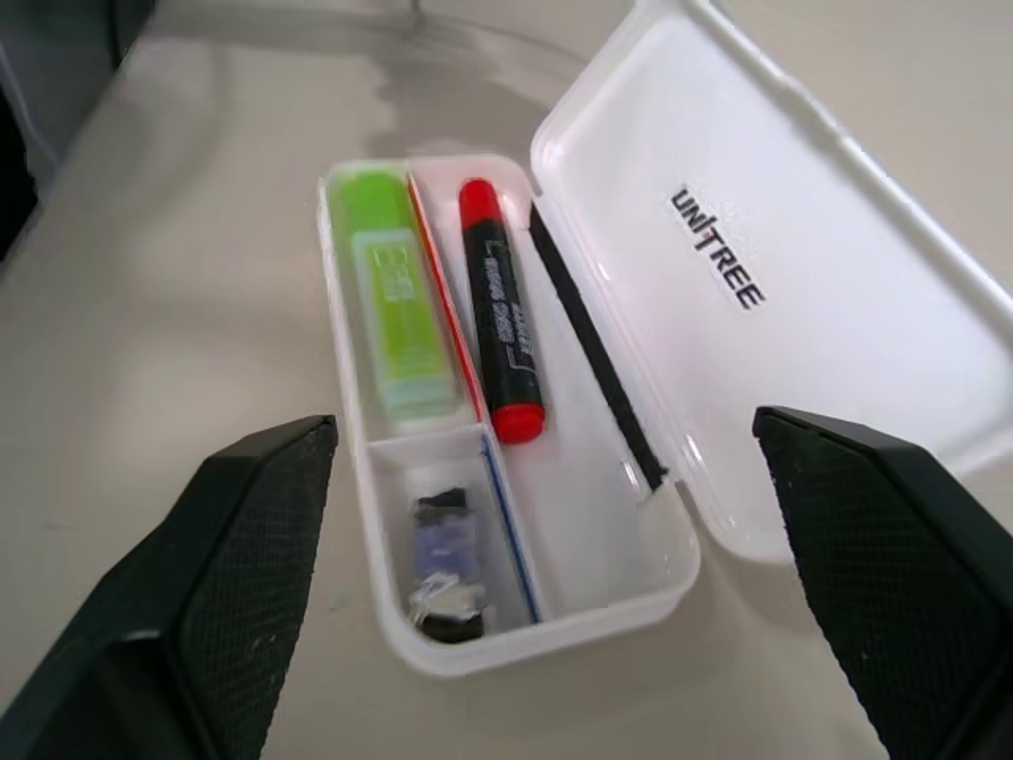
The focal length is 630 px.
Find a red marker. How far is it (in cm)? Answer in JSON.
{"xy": [512, 388], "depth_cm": 19.4}
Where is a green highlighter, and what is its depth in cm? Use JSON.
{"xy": [417, 387], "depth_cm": 20.0}
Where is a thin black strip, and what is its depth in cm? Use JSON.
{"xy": [652, 467], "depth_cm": 19.5}
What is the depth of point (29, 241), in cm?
24.3
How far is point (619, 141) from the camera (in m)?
0.23
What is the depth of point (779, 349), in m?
0.17
